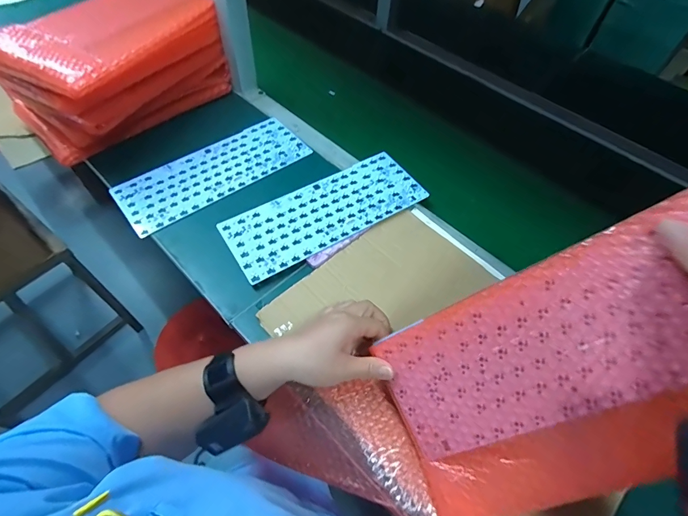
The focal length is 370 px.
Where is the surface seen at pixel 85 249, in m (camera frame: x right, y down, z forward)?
(-0.977, -0.034, 1.390)

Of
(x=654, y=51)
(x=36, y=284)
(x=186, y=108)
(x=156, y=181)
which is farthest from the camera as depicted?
(x=654, y=51)

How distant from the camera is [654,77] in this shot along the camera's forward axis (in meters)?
2.055

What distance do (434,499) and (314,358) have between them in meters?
0.184

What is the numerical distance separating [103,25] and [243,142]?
258 millimetres

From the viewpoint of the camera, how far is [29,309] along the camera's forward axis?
126.7cm

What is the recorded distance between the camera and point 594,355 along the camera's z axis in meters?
0.304

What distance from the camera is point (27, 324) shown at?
4.191ft

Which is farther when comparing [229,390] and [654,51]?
[654,51]

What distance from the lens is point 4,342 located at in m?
1.256

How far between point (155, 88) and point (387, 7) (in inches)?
23.48

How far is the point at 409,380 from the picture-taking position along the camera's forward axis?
378mm

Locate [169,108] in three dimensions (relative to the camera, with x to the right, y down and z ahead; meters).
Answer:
(-0.313, -0.269, 0.659)

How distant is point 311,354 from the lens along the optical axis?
1.241ft

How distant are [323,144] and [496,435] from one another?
515 mm

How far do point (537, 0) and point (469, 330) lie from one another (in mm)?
1922

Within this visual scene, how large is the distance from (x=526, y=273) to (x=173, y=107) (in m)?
0.646

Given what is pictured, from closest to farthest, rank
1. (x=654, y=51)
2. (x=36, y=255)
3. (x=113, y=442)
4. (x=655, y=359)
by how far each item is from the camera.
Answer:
(x=655, y=359) < (x=113, y=442) < (x=36, y=255) < (x=654, y=51)

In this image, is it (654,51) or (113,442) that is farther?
(654,51)

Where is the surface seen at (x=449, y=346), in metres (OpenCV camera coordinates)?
(0.103, 0.086, 0.358)

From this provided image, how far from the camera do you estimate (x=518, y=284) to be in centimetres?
32.9

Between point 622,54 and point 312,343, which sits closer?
point 312,343

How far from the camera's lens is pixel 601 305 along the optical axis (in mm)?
301
